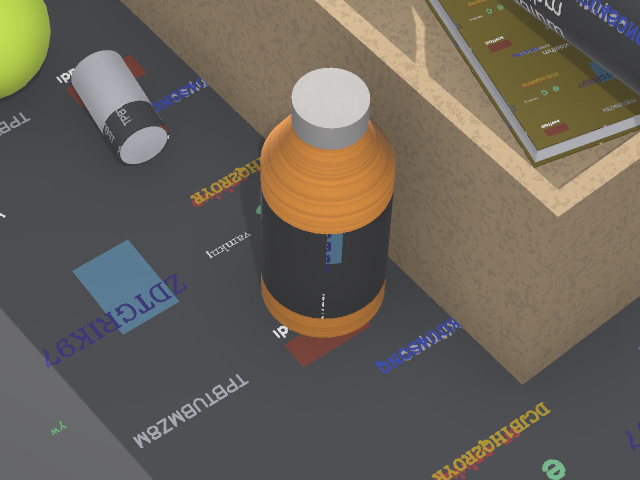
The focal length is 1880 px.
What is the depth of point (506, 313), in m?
0.771
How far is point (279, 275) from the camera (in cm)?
78.1
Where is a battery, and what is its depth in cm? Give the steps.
Location: (120, 107)
Edges: (87, 56), (152, 158)
Size in the image = √((152 - 87)² + (158 - 56)²) = 121 px
Actual size ≈ 5.6 cm
Distance = focal length × actual size / size in the image = 1880 × 5.6 / 121 = 87.0 cm
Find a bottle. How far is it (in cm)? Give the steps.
Location: (326, 208)
Edges: (260, 203), (392, 203)
Size in the image = 392 - 260 = 132 px
Actual size ≈ 5.3 cm
Distance = focal length × actual size / size in the image = 1880 × 5.3 / 132 = 75.5 cm
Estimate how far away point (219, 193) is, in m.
0.850
